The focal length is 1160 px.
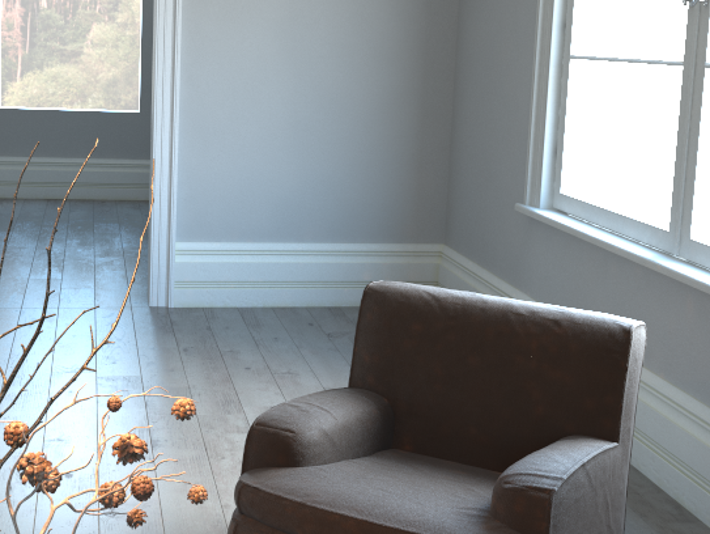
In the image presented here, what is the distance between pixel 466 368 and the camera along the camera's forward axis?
3.17m

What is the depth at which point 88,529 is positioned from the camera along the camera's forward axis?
3522mm

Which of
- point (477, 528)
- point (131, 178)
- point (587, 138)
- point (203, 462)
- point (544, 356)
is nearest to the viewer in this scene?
point (477, 528)

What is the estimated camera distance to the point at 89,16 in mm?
12046

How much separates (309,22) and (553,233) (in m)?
1.98

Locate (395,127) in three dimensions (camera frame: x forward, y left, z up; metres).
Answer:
(6.45, -0.23, 0.78)

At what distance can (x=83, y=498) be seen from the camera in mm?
3749

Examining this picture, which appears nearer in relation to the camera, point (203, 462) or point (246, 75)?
point (203, 462)

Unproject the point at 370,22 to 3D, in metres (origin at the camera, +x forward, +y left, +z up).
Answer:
(6.30, -0.09, 1.34)

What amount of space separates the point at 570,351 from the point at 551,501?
1.92 ft

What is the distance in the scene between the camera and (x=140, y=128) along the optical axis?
33.1ft

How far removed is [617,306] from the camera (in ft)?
14.7

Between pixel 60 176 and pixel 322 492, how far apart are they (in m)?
7.79

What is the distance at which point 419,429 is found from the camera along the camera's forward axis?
10.6 ft

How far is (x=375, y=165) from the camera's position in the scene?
647cm

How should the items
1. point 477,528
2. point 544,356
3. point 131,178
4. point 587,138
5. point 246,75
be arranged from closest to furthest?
point 477,528, point 544,356, point 587,138, point 246,75, point 131,178

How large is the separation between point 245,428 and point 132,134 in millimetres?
6084

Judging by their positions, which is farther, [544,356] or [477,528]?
[544,356]

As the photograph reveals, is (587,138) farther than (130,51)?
No

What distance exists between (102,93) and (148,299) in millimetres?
6370

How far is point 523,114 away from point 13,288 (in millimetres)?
3081

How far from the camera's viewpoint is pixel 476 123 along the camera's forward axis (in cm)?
609

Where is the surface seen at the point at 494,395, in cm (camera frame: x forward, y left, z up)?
(313, -37, -34)
